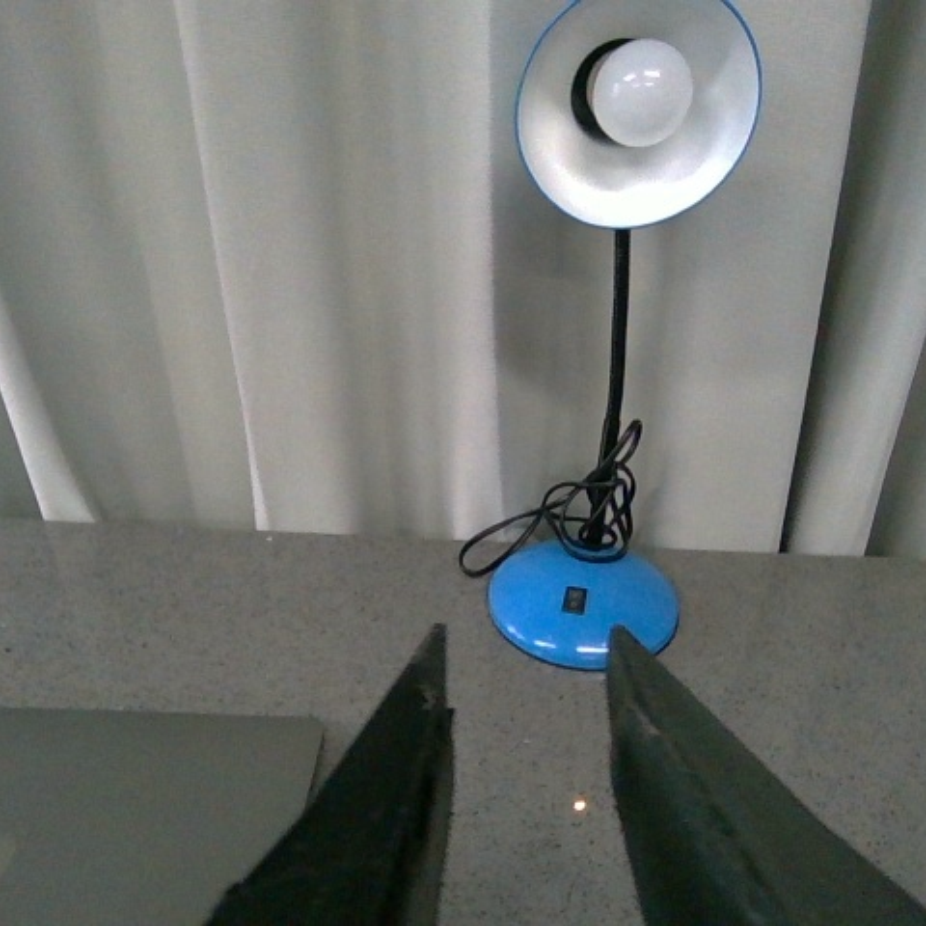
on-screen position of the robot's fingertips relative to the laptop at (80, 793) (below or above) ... Above
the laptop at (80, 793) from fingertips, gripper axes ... Left 8.2 inches, down 11.3 inches and forward 7.6 inches
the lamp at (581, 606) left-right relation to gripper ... Right
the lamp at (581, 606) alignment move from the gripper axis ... Right 3.2 inches and down 10.6 inches
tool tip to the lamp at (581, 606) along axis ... 12.9 inches
